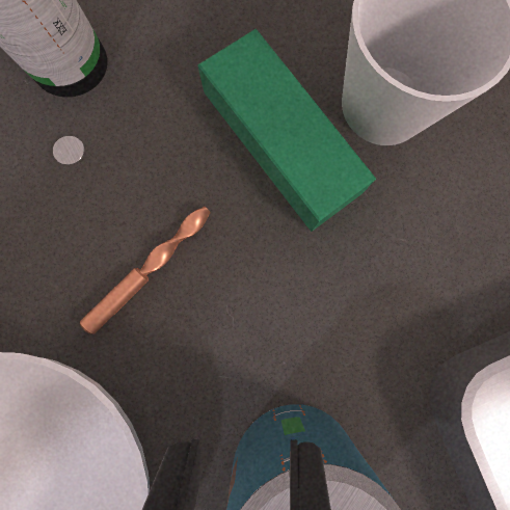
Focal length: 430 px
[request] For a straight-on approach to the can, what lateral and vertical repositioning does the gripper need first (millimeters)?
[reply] Adjust 3 mm to the right and 73 mm down.
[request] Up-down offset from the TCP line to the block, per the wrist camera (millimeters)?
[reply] Nudge it 38 mm up.
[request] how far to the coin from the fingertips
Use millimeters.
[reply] Around 254 mm, I'd say.
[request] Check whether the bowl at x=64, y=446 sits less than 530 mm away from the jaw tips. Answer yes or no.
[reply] yes
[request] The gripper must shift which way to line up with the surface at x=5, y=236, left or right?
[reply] Left, judging by the image.
